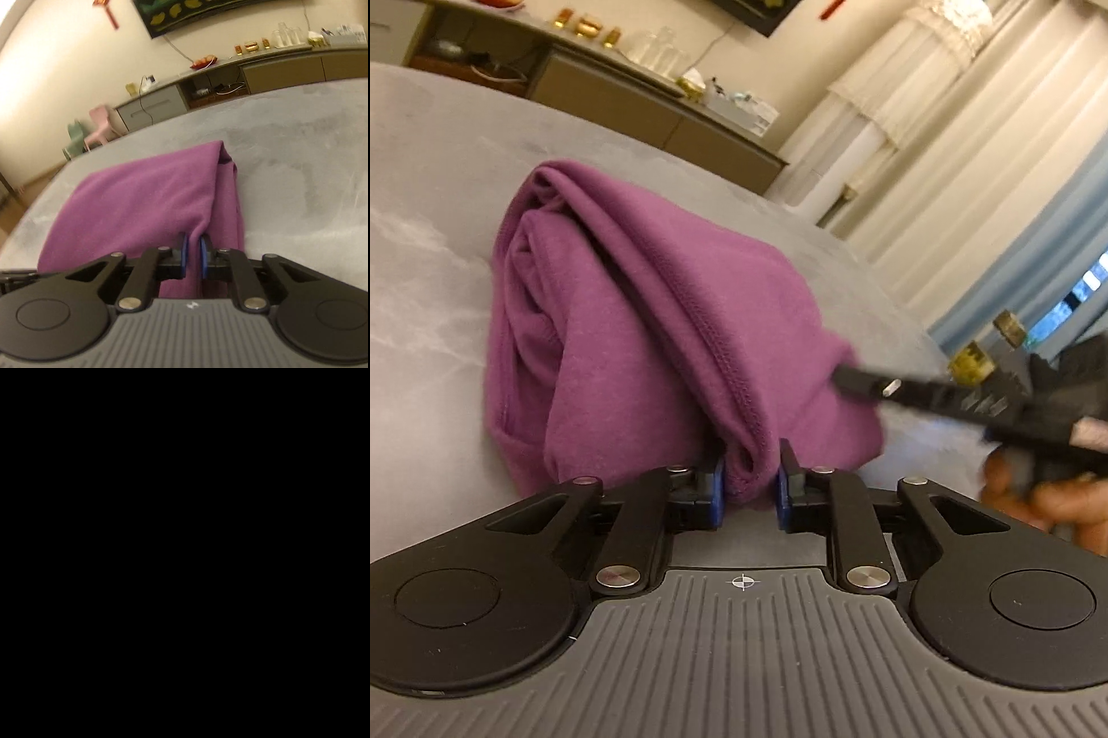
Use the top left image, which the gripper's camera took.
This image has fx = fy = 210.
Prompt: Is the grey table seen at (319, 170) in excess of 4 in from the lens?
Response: Yes.

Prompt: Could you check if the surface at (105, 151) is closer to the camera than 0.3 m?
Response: No.

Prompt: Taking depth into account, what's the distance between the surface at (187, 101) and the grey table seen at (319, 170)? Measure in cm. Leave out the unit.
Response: 155.4

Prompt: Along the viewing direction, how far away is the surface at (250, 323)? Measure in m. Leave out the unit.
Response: 0.048

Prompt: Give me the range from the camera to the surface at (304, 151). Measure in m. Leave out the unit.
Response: 0.251

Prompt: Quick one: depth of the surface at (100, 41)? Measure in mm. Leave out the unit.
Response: 1698

